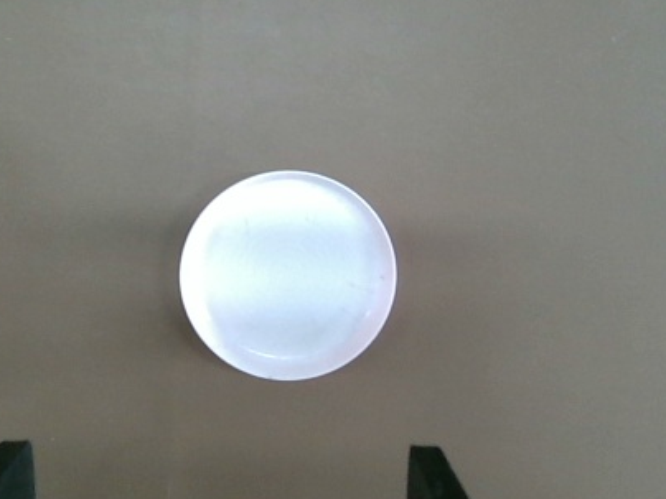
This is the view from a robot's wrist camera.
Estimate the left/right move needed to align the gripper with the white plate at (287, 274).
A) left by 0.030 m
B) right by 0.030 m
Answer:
B)
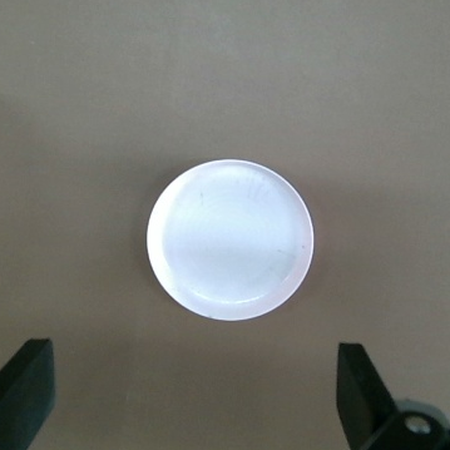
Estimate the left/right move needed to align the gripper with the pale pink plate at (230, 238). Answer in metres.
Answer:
right by 0.012 m
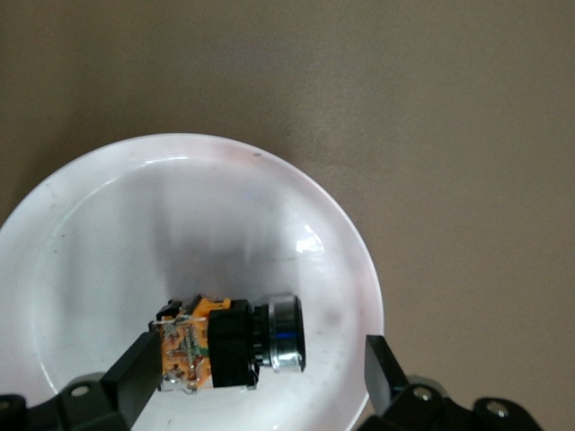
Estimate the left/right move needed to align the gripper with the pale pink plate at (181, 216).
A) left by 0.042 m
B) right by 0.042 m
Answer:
A)
